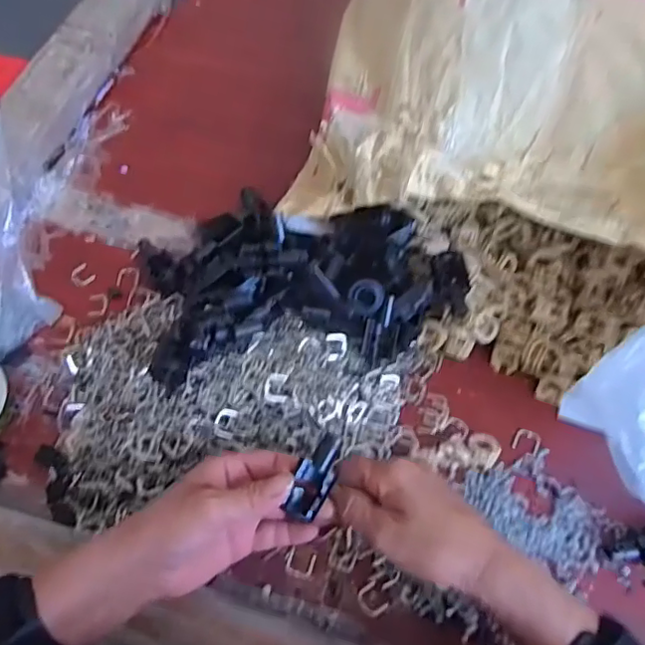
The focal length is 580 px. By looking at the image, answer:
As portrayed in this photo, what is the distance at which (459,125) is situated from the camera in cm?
44.3

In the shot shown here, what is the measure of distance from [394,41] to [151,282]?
0.954 feet

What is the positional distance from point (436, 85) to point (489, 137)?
5.8cm

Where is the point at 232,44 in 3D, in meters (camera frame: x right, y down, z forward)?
(-0.104, -0.321, 0.665)

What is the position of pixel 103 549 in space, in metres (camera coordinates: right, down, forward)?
(-0.121, 0.126, 0.319)

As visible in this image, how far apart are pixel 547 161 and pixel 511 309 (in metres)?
0.12

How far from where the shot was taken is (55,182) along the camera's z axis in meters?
0.57

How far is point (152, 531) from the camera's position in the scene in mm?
321

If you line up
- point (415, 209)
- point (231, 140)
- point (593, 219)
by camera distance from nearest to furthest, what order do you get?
point (593, 219) → point (415, 209) → point (231, 140)

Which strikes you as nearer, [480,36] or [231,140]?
[480,36]

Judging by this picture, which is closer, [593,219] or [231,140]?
[593,219]

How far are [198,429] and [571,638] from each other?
25.8 centimetres

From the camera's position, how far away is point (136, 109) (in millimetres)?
620

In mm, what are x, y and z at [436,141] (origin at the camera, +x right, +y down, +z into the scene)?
(89, -140, 447)

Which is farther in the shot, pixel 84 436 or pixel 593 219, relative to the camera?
pixel 84 436

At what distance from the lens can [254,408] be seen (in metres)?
0.42

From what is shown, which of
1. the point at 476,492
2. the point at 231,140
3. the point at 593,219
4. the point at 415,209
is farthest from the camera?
the point at 231,140

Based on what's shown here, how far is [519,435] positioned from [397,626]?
168 millimetres

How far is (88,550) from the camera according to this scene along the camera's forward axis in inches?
12.57

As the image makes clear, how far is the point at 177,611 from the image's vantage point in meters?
0.40

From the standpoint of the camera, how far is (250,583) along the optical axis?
40.2cm

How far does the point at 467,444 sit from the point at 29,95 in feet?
1.75

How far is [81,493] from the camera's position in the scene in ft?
1.39
